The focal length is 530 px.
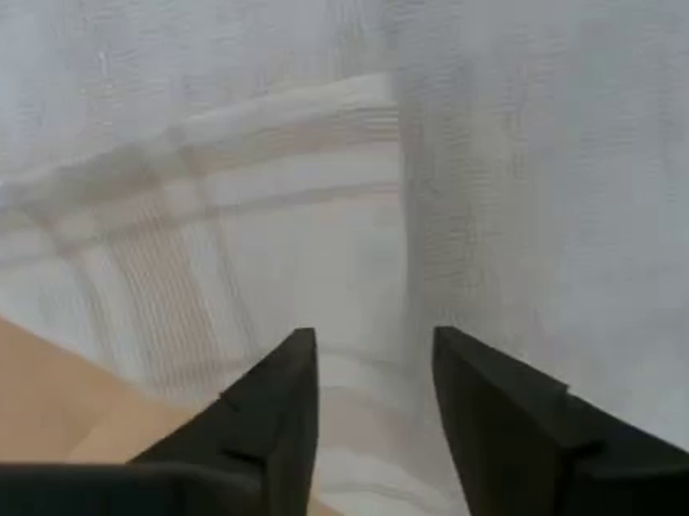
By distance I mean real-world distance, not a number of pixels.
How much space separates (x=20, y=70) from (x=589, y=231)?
142 millimetres

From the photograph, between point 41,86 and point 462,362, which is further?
point 41,86

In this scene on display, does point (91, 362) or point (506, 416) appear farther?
point (91, 362)

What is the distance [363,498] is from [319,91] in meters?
0.112

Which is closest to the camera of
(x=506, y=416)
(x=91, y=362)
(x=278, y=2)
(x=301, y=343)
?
(x=506, y=416)

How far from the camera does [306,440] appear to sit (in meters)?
0.089

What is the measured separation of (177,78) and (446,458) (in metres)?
0.122

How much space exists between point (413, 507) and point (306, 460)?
77 millimetres

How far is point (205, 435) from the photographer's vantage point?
0.202 ft

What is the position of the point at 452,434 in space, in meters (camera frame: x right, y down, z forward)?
(0.019, 0.031, 0.094)

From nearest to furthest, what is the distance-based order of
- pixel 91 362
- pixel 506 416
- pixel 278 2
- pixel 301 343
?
pixel 506 416, pixel 301 343, pixel 278 2, pixel 91 362

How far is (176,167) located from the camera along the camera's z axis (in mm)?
126

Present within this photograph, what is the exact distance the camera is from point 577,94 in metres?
0.125

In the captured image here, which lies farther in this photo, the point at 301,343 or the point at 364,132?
the point at 364,132

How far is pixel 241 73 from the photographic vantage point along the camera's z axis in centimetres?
12.0

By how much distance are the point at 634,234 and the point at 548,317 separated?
0.097ft

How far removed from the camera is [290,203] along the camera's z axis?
0.129 meters

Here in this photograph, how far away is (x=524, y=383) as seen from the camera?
78mm

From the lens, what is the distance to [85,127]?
0.402 feet

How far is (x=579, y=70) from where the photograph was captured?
4.89 inches

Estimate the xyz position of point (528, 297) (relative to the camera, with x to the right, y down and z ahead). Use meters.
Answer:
(0.048, 0.010, 0.138)

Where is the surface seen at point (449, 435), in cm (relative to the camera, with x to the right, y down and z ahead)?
(1.9, 3.2, 9.5)

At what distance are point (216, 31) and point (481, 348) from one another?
0.089 meters
